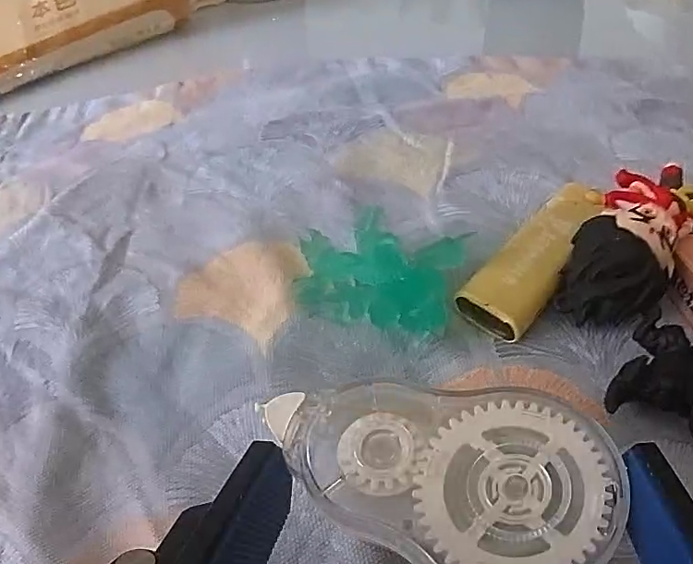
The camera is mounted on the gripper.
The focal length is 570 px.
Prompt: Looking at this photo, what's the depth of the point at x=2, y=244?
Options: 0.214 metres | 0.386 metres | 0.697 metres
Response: 0.214 metres

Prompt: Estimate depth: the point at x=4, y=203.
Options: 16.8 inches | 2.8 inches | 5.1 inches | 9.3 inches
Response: 9.3 inches

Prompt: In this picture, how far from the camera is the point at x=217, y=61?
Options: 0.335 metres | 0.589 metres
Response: 0.335 metres

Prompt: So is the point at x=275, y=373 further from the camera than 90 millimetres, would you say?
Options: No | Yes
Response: Yes

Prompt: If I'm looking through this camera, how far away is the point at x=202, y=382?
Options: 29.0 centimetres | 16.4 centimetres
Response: 16.4 centimetres

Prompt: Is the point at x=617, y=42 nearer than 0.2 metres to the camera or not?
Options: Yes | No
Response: No

